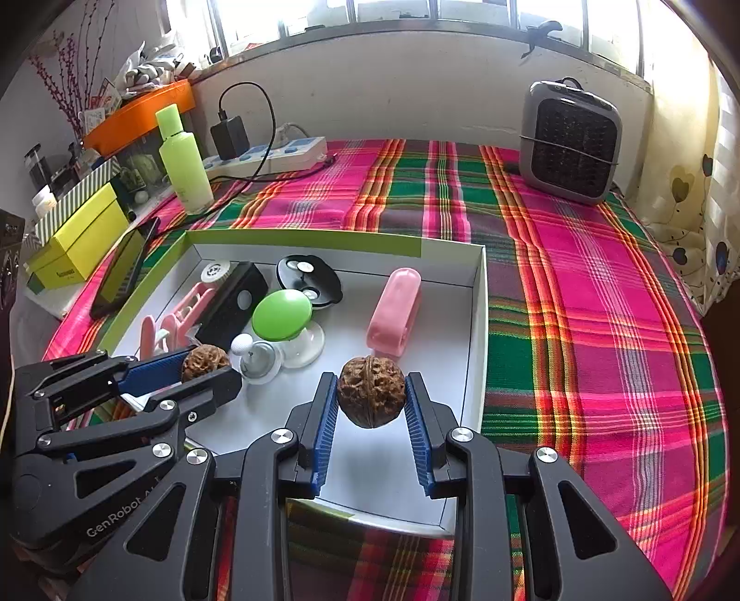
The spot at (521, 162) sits 26 cm from the camera.
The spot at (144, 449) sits 6 cm from the camera.
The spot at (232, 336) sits 16 cm from the camera.
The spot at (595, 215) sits 23 cm from the camera.
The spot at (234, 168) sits 35 cm from the camera.
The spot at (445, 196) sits 26 cm from the camera.
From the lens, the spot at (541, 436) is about 11 cm away.
